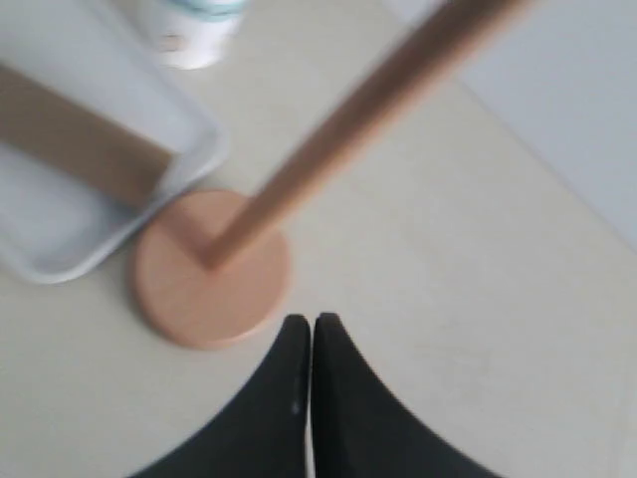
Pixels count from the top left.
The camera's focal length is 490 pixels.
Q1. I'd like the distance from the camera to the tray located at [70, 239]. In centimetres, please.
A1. 36.4 cm

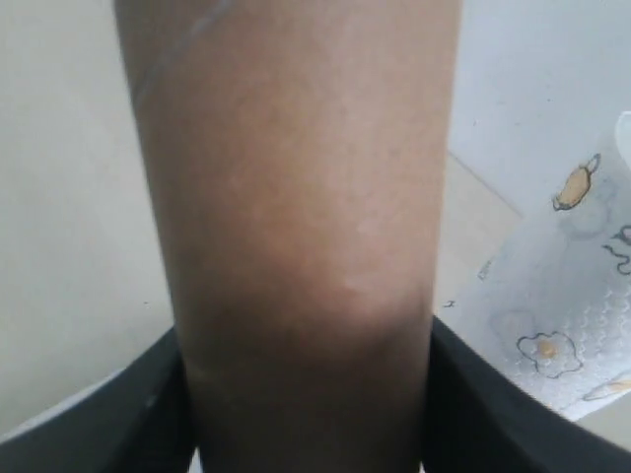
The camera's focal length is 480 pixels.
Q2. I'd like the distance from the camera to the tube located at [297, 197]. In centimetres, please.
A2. 6.6 cm

